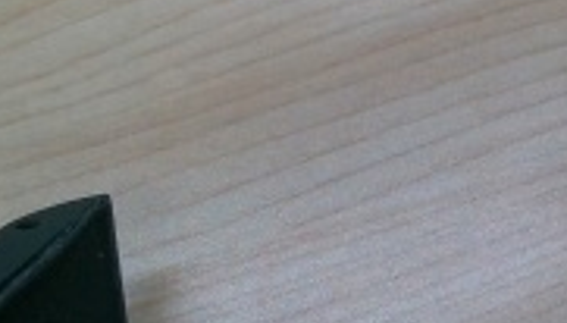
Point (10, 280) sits 70 mm from the camera.
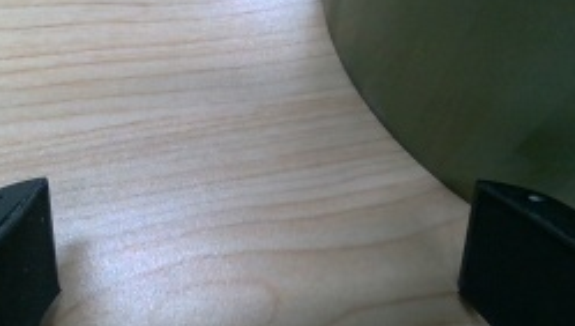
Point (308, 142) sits 125 mm from the camera.
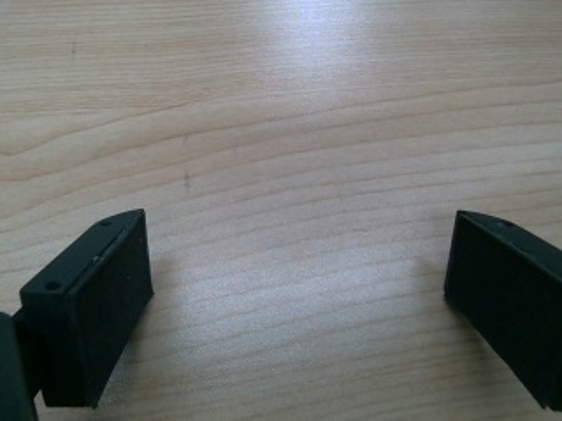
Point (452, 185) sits 120 mm from the camera.
